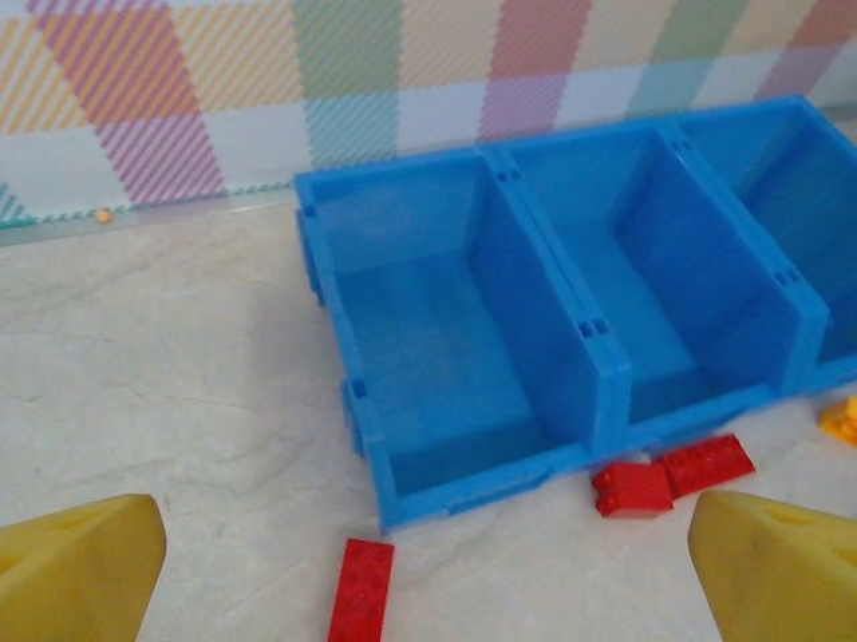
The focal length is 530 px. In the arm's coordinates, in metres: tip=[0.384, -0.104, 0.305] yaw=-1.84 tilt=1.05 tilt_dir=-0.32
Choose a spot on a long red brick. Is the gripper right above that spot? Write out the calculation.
Long red brick: at (362, 589)
Where the gripper would land: (383, 629)
Error right in the picture ≈ -0.014 m
Error up in the picture ≈ 0.021 m
Picture right, in the arm's axes = (cos(yaw), sin(yaw)) = (cos(-1.84), sin(-1.84)) = (-0.266, -0.964)
Picture up, in the arm's axes = (-sin(yaw), cos(yaw)) = (0.964, -0.266)
Move = error right × picture right + error up × picture up = -0.014 × (-0.266, -0.964) + 0.021 × (0.964, -0.266) = (0.024, 0.008) m
Goal = tip + move = (0.384, -0.104) + (0.024, 0.008) = (0.408, -0.096) m
Length of the move = √(0.024² + 0.008²) = 0.025 m
Lined up (within 0.02 m)? 0.025 ≥ 0.02, so no
